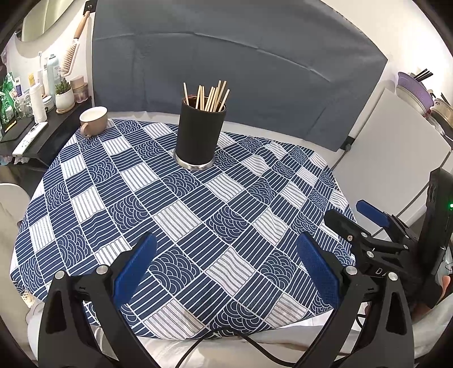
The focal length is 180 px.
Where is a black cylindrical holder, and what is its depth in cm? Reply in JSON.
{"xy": [198, 130], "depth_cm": 37.0}
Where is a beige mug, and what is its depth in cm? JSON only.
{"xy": [93, 119], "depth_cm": 38.8}
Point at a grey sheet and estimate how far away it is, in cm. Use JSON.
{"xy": [301, 72], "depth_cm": 49.5}
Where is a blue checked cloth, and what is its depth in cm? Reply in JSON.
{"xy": [225, 225], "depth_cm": 36.5}
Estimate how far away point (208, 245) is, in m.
0.323
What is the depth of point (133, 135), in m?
0.479
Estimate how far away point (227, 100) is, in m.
0.580
